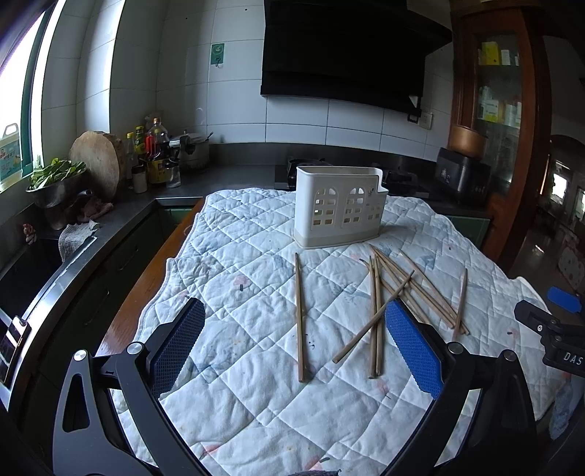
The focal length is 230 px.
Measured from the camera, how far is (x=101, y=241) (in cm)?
44.0

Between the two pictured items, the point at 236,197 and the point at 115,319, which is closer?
the point at 115,319

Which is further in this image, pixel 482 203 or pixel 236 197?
pixel 482 203

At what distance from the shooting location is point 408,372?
0.671 ft

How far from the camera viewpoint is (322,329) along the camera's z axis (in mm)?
267

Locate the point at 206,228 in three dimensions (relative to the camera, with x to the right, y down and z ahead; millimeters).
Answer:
(-203, -19, 488)

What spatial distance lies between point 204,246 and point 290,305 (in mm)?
223

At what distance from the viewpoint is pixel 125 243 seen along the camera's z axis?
0.535 m

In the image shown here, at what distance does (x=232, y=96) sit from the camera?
1011mm

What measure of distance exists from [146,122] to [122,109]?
0.206m

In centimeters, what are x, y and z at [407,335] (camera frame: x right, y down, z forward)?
(4.9, 4.3, 8.3)

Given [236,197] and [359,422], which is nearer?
[359,422]

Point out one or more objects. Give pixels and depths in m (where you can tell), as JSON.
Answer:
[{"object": "dark kitchen counter", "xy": [234, 179], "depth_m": 0.913}, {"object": "round chopping board", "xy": [95, 161]}]

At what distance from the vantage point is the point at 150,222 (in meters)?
0.685

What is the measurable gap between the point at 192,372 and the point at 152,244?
2.142ft

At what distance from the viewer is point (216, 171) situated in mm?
1023

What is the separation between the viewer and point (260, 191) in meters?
0.702

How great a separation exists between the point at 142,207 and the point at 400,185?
1.090 m
